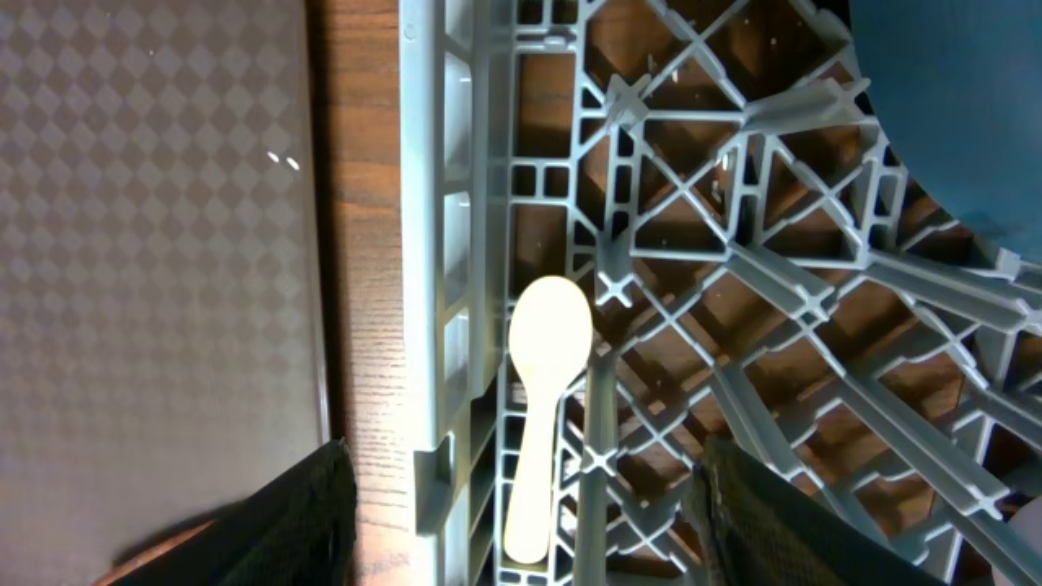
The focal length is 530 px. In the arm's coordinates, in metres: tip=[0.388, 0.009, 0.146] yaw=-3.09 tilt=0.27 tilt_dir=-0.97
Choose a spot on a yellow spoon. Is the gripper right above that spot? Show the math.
Yellow spoon: at (551, 326)
Where the gripper would land: (559, 322)
Error right in the picture: about -0.003 m
Error up in the picture: about -0.002 m
Picture right, in the arm's axes = (cos(yaw), sin(yaw)) = (cos(-3.09), sin(-3.09)) = (-0.999, -0.052)
Picture up, in the arm's axes = (-sin(yaw), cos(yaw)) = (0.052, -0.999)
Move = error right * picture right + error up * picture up = -0.003 * (-0.999, -0.052) + (-0.002) * (0.052, -0.999) = (0.003, 0.002) m
Goal = tip + move = (0.388, 0.009) + (0.003, 0.002) = (0.391, 0.011) m
Distance to move = sqrt(0.003^2 + 0.002^2) = 0.004 m
Lined up (within 0.02 m)? 0.004 < 0.02, so yes
